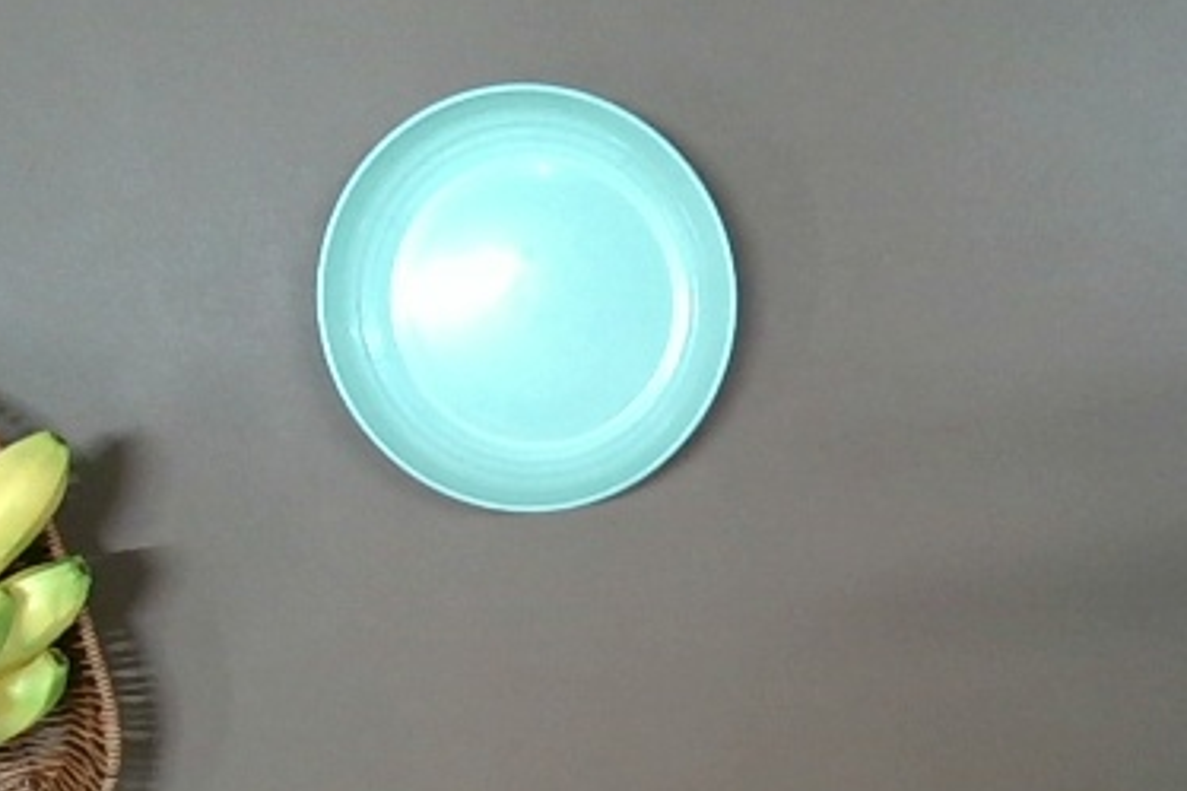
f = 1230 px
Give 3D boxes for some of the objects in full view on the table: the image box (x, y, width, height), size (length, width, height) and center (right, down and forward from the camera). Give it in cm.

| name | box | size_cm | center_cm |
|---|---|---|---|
| light blue plate | [317, 83, 419, 428] | [19.4, 19.3, 2.0] | [-3.1, -4.4, 60.7] |

